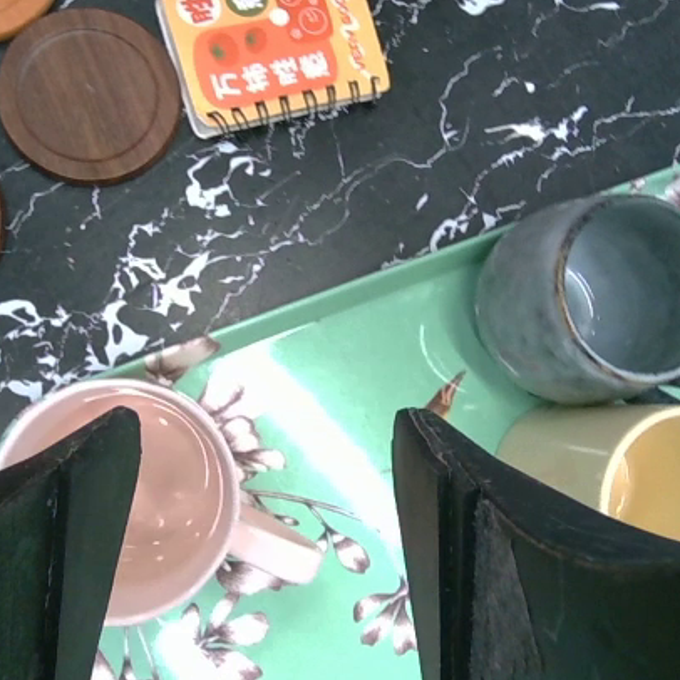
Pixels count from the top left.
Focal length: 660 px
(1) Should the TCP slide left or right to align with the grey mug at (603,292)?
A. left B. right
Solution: B. right
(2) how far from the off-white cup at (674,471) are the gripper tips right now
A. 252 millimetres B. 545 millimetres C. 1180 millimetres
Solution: A. 252 millimetres
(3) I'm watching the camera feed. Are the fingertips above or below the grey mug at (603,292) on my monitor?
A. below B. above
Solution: A. below
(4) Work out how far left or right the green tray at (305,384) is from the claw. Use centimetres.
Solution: right 1.2 centimetres
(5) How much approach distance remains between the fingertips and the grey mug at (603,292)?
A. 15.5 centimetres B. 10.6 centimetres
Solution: A. 15.5 centimetres
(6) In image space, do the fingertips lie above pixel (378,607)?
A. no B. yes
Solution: B. yes
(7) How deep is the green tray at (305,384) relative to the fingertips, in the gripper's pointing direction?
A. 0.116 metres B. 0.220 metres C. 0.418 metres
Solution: A. 0.116 metres
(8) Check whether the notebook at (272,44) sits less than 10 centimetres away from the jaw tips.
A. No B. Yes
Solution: A. No
